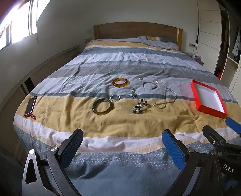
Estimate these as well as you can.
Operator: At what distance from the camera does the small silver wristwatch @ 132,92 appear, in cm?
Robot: Looks like 39.4 centimetres.
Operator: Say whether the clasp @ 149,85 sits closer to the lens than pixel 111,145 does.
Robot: No.
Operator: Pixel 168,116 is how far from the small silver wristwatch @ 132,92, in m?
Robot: Approximately 0.179 metres.
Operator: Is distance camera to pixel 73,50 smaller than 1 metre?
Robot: No.
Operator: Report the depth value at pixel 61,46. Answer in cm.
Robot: Approximately 121.8 centimetres.
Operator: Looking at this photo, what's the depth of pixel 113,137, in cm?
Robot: About 24.3 centimetres from the camera.
